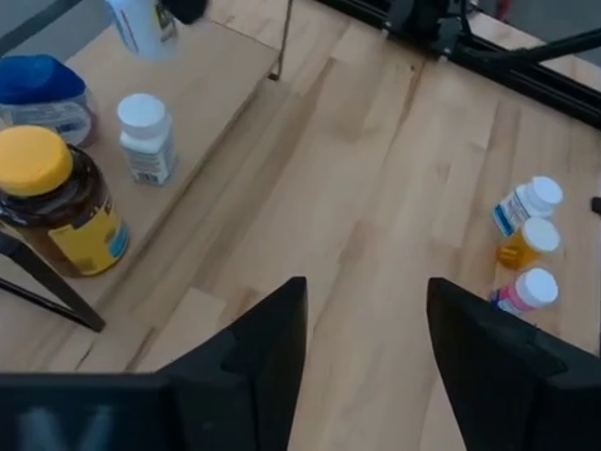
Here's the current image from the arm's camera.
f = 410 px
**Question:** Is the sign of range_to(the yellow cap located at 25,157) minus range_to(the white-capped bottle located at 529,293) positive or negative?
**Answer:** negative

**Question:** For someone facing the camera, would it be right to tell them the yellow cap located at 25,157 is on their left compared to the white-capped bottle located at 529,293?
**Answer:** no

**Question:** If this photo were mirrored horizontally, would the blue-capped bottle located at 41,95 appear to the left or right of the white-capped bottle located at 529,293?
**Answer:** right

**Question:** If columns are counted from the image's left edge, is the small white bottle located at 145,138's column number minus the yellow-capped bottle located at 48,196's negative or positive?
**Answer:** positive

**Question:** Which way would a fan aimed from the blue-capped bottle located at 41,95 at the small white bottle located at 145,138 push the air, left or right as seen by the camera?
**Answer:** right

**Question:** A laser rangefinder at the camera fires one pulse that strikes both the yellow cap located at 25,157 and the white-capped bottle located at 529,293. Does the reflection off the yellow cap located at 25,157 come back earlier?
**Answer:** yes

